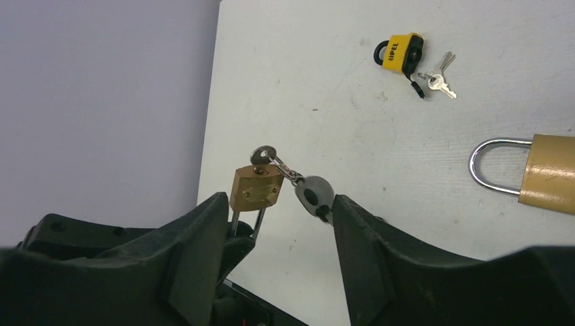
Give me the side offset to the brass padlock at pixel x=546, y=191, measured from the fingertips. Right by 23.4 cm.
Horizontal alignment with the key at pixel x=436, y=81 requires moving which way, left or right? Right.
how far in front of the tool tip is the key at pixel x=436, y=81, along the approach 22.0 cm.
how far forward along the approach axis is the brass padlock at pixel x=546, y=191 relative to the finger tips 6.3 cm.
